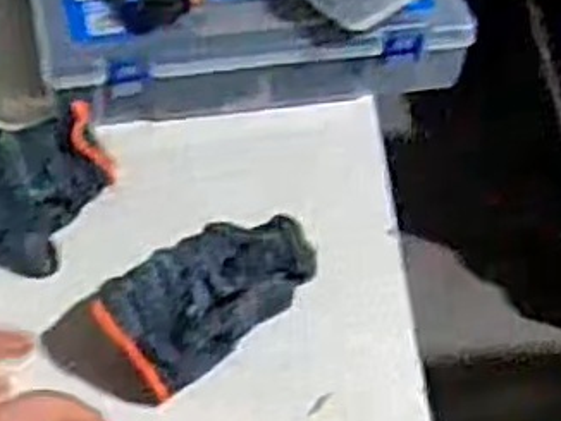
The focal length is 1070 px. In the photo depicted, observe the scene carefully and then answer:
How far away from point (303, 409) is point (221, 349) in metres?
0.056

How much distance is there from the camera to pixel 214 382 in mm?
588

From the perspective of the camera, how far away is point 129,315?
57.2 centimetres

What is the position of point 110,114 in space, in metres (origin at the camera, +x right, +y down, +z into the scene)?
(-0.112, -0.064, 0.711)

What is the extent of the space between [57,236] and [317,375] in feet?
0.595

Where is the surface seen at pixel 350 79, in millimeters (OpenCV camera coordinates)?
(47, -89, 750)

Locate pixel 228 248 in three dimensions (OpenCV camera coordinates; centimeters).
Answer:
(-3.1, 2.2, 63.0)

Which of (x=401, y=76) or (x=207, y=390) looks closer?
(x=207, y=390)

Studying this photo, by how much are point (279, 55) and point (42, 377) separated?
282 mm

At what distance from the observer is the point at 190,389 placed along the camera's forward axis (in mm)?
587

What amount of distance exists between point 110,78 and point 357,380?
25.6 centimetres

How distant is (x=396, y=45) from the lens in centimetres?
74.2

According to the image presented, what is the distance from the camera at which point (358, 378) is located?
1.975 ft

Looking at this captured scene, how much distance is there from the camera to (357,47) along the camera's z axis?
28.87 inches

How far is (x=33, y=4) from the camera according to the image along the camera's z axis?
723mm

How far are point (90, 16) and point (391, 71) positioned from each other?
20.7 centimetres

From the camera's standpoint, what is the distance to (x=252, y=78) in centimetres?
73.4

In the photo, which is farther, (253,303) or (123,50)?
(123,50)

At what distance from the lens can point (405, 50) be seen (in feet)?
2.447

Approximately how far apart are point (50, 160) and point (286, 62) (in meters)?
0.175
